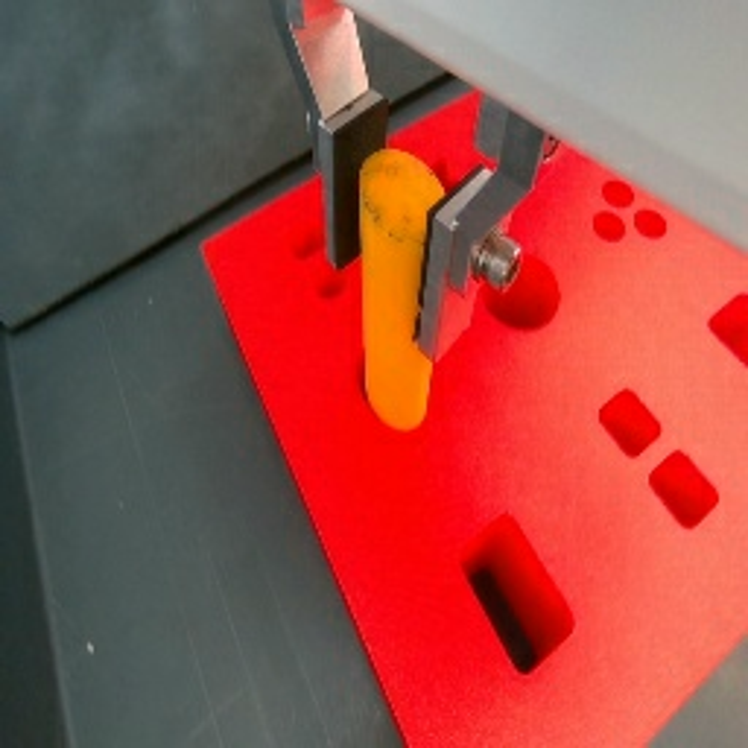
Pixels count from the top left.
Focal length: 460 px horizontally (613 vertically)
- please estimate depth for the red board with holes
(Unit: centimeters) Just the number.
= 15.8
